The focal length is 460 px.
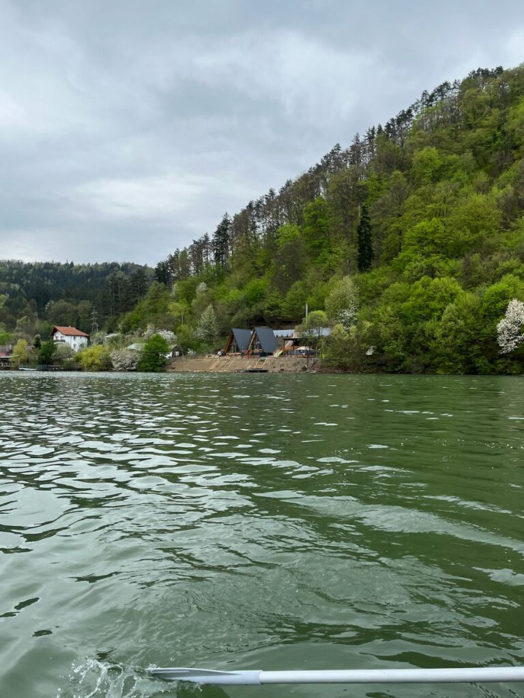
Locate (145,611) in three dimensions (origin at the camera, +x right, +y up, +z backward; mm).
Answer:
(-1082, -2441, -4250)

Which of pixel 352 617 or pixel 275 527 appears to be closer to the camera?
pixel 352 617

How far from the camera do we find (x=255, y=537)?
598cm

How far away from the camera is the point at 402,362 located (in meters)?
62.1

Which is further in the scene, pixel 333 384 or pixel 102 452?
pixel 333 384

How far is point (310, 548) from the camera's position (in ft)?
18.3

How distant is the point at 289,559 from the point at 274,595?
0.82m

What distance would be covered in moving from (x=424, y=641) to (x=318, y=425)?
12.1 metres

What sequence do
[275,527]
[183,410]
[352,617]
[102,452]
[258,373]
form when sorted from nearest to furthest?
[352,617] < [275,527] < [102,452] < [183,410] < [258,373]

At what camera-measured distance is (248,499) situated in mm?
7652

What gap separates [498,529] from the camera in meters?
6.13

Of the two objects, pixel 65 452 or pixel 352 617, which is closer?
pixel 352 617

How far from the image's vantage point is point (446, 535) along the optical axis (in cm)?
593

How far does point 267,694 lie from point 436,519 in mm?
4174

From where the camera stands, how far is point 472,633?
12.1 feet

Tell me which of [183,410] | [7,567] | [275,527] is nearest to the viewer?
[7,567]

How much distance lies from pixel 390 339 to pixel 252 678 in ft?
207

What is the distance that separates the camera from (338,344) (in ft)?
225

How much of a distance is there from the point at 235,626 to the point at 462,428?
41.0ft

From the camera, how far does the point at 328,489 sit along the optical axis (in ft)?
26.7

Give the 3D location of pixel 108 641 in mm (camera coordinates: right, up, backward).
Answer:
(-1276, -2436, -3807)

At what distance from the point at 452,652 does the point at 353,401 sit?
2035 cm

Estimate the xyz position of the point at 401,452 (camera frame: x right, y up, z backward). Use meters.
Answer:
(3.38, -2.51, -11.08)
